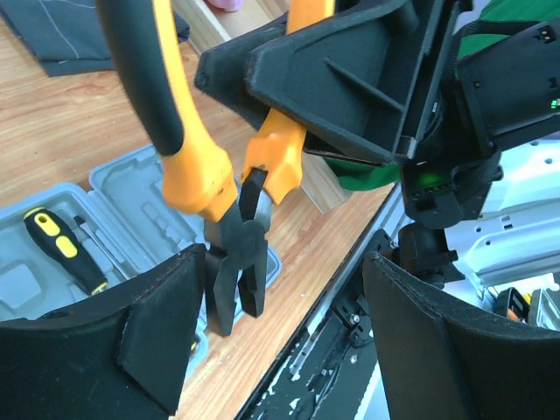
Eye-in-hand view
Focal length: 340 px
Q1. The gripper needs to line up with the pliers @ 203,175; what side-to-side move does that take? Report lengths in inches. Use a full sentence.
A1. The left-right offset of the pliers @ 203,175 with respect to the end effector is 0.9 inches left.

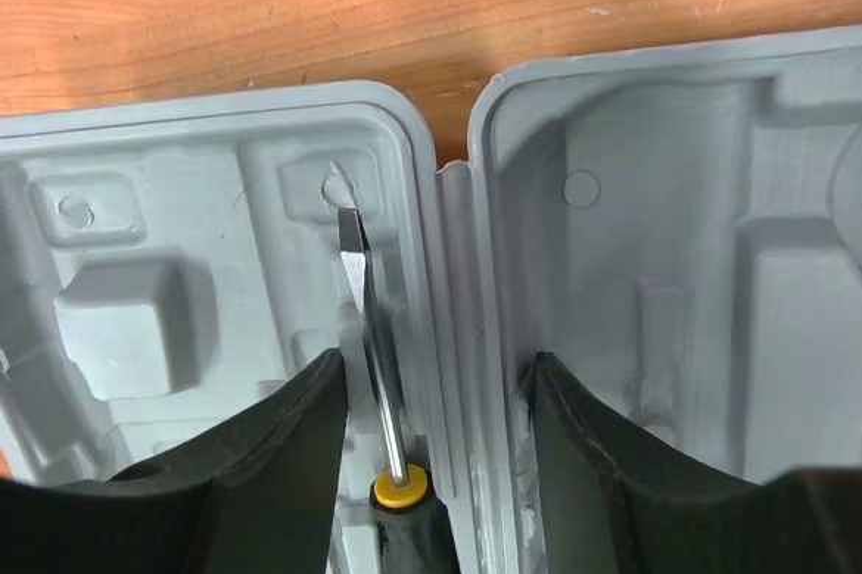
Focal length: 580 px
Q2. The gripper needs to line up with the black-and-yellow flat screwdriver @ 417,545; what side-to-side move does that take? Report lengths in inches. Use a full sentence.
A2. The left-right offset of the black-and-yellow flat screwdriver @ 417,545 with respect to the end effector is 0.3 inches left.

